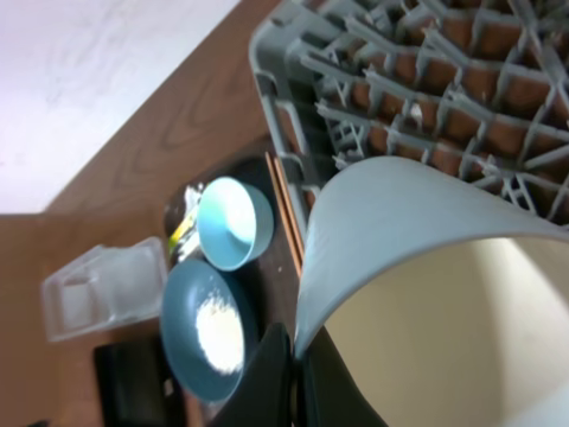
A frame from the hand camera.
The distance from the camera to the surface at x=288, y=148 is 37 cm.
The surface at x=421, y=26 appears at a camera distance of 36 cm.
Taking the surface at x=451, y=76 as the reference, the surface at x=49, y=191 is farther away by 70 cm.
From the lens, the surface at x=161, y=19 is about 55 cm away.
The Euclidean distance from the surface at x=451, y=76 to the surface at x=49, y=191 measures 106 cm.
